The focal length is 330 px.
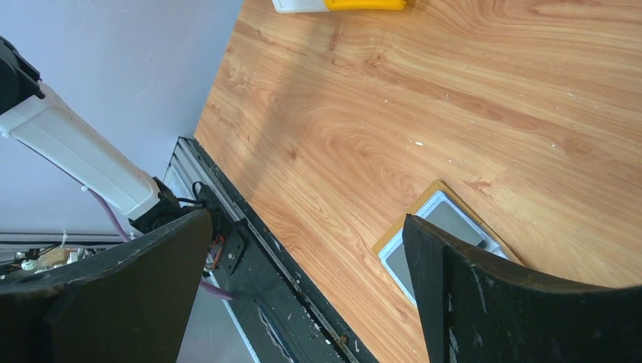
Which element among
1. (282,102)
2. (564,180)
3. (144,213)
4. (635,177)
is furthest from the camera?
(282,102)

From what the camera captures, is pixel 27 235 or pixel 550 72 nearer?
pixel 550 72

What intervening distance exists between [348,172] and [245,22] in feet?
1.412

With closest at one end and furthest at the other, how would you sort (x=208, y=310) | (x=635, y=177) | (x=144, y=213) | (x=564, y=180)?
(x=635, y=177)
(x=564, y=180)
(x=144, y=213)
(x=208, y=310)

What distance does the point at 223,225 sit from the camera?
22.32 inches

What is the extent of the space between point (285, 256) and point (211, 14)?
544mm

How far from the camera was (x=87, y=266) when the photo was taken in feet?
0.282

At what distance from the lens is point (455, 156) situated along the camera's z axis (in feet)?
1.013

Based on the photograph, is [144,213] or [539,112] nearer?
[539,112]

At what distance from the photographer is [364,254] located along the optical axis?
0.365 m

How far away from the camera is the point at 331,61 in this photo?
449 mm

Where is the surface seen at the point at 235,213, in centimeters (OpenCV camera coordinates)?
(-14.9, 5.5, 56.5)

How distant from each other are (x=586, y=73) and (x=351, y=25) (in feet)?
0.902

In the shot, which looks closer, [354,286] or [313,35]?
[354,286]

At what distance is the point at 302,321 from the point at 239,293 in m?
0.144

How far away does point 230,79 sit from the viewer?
2.139ft

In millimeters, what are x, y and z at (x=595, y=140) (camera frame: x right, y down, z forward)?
(200, -30, 237)

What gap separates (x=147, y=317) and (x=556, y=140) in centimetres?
29.3

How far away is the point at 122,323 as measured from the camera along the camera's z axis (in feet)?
0.272

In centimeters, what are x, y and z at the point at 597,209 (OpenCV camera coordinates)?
(19.6, 2.0, 23.1)

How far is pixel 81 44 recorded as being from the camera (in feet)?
1.947

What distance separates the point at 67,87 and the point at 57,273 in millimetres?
707

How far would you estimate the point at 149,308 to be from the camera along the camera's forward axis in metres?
0.096
